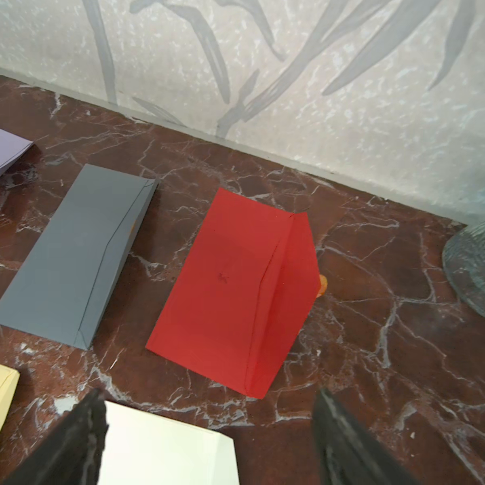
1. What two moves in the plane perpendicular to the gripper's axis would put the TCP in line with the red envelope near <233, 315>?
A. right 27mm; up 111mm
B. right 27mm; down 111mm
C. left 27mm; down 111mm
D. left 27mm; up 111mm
B. right 27mm; down 111mm
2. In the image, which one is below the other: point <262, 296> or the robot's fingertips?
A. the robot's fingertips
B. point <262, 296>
A. the robot's fingertips
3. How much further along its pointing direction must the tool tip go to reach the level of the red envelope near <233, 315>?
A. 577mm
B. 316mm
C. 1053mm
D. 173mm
D. 173mm
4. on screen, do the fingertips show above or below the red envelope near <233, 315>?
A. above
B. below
B. below
